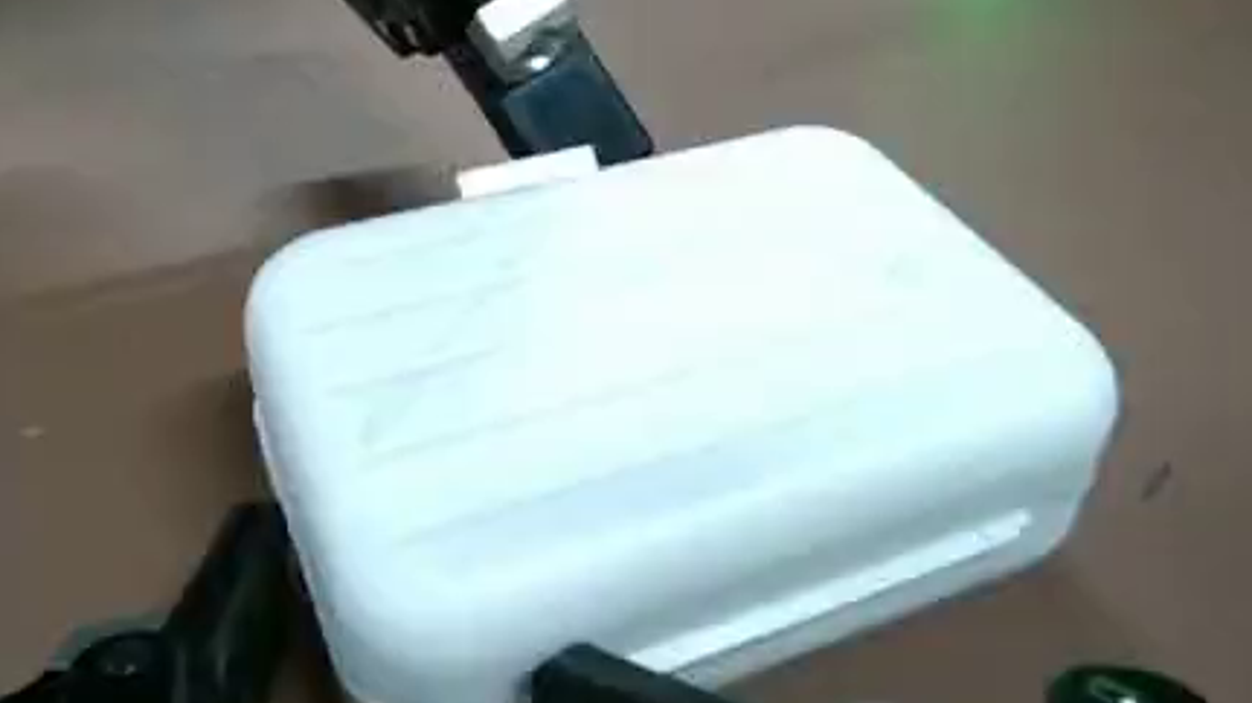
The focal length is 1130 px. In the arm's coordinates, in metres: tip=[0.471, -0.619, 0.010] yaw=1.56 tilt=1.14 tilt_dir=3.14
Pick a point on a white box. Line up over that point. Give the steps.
White box: at (701, 413)
Spot straight below the gripper: (430, 564)
Gap right in the picture ≈ 0.034 m
Gap up in the picture ≈ -0.005 m, ignoring height (the point only appears above the landing spot because of the viewpoint)
Picture right, in the arm's axes = (cos(yaw), sin(yaw)) = (cos(1.56), sin(1.56)) = (0.011, 1.000)
Picture up, in the arm's axes = (-sin(yaw), cos(yaw)) = (-1.000, 0.011)
Move = gap right * picture right + gap up * picture up = 0.034 * (0.011, 1.000) + (-0.005) * (-1.000, 0.011) = (0.005, 0.034) m
Target = tip + move = (0.471, -0.619) + (0.005, 0.034) = (0.476, -0.585) m
Distance to move = sqrt(0.005^2 + 0.034^2) = 0.034 m
Lined up already (within 0.02 m)? 0.034 >= 0.02, so no
